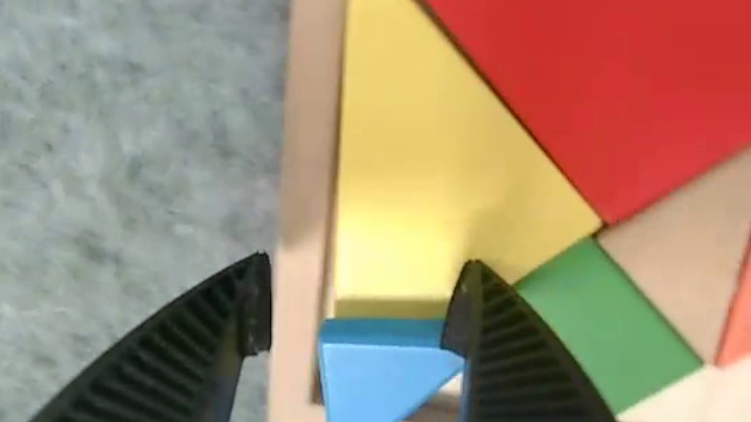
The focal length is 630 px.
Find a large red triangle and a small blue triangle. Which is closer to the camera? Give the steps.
Large red triangle: pixel (597, 35), depth ≈ 10.5 cm
Small blue triangle: pixel (374, 376), depth ≈ 12.9 cm
Compare the depths: 10.5 < 12.9
Answer: large red triangle
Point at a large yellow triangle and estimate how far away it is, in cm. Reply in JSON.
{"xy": [416, 161], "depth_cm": 12.1}
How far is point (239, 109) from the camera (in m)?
0.13
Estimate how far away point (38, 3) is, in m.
0.14
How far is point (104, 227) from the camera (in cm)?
15.1
